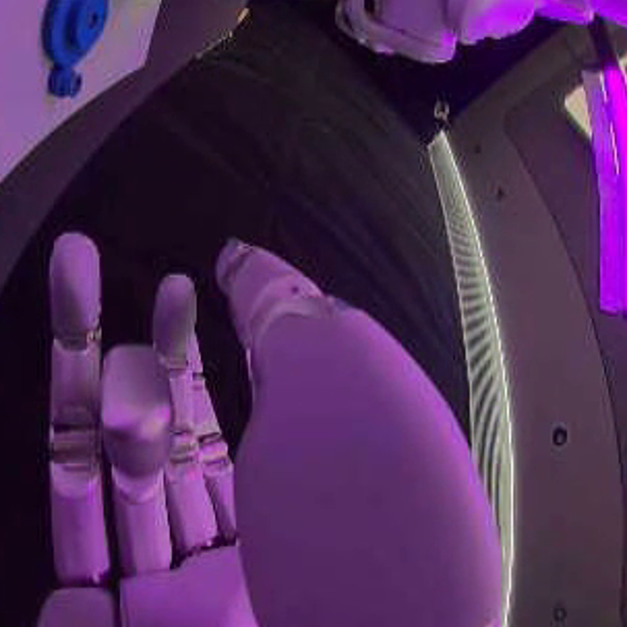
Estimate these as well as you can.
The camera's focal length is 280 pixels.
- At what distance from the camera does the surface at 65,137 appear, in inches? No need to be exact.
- 7 in.
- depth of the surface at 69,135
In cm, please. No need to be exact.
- 19 cm.
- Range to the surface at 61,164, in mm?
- 191 mm.
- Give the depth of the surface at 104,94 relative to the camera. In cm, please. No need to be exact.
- 22 cm.
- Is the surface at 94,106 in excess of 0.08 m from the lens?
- Yes.
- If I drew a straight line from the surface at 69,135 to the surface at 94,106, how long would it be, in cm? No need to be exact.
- 4 cm.
